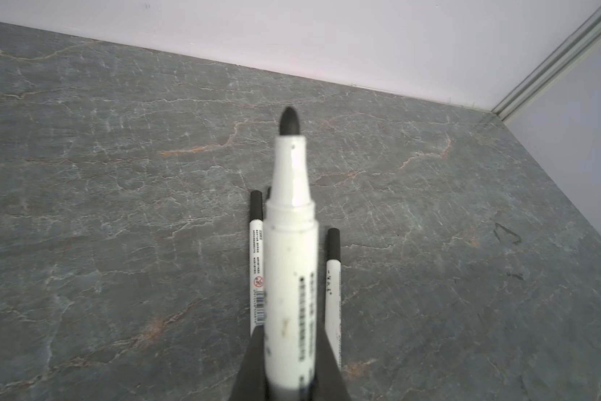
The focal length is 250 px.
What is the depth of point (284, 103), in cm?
37.9
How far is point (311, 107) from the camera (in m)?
0.392
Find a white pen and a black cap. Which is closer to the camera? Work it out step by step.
White pen: at (291, 225), depth ≈ 5.4 cm
Black cap: at (332, 234), depth ≈ 26.0 cm
Depths: 5.4 < 26.0
Closer to the camera: white pen
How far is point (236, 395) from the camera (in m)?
0.056
